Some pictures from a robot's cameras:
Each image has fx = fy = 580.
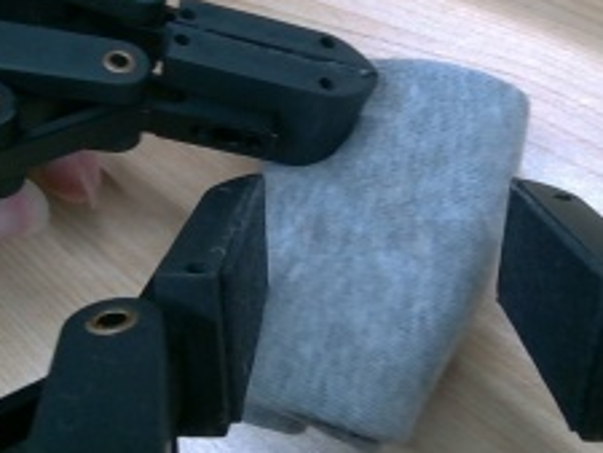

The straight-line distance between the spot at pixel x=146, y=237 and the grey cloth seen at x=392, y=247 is 0.080 meters.
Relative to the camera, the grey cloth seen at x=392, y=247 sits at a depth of 0.104 meters.
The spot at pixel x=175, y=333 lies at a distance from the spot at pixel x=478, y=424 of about 0.078 meters.
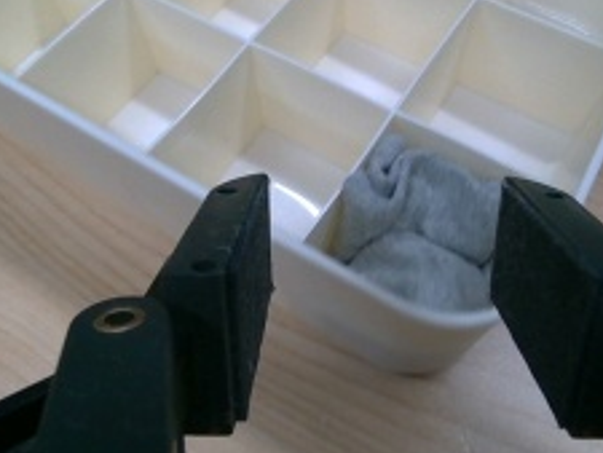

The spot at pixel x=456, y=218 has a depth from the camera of 0.175 meters.
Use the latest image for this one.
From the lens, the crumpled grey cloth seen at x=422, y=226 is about 0.177 meters away.
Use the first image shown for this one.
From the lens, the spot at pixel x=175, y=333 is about 0.071 meters away.
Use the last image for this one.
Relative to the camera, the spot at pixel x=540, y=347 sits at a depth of 0.086 meters.
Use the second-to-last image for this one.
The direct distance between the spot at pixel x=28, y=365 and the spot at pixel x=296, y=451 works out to 0.074 meters.
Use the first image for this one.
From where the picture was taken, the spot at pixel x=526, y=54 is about 0.148 meters away.
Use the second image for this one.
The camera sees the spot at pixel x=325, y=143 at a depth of 0.225 meters.
